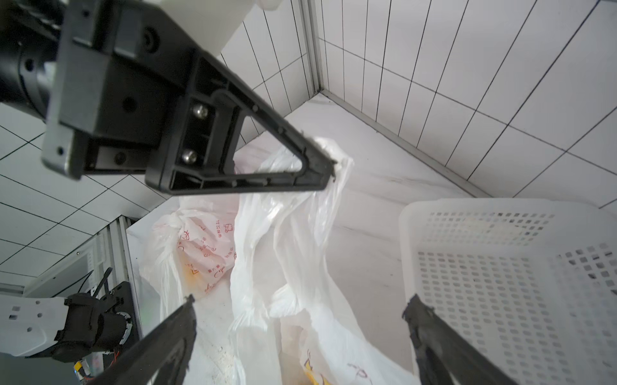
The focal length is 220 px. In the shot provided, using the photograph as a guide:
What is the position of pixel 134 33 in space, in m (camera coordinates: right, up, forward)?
(-0.062, 0.056, 0.081)

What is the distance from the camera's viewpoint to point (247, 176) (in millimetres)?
115

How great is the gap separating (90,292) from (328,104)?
797 millimetres

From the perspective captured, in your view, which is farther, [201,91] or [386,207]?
[386,207]

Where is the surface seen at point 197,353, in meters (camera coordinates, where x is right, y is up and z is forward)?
(-0.193, -0.284, 0.405)

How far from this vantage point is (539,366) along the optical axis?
31.1cm

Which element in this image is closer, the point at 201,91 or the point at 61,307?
the point at 201,91

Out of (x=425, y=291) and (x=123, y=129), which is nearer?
(x=123, y=129)

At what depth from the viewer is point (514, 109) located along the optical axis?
33.6 centimetres

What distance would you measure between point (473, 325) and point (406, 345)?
11.1 centimetres

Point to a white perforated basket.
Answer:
(501, 266)

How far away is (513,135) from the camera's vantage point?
13.95 inches

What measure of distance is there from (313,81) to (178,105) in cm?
70.6

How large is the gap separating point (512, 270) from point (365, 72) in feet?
1.610

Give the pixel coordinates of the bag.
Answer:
(287,234)

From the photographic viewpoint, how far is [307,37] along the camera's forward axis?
621 millimetres

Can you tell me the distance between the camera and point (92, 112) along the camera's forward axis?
0.084 metres

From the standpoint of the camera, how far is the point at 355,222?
47.3 centimetres

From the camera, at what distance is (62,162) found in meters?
0.086
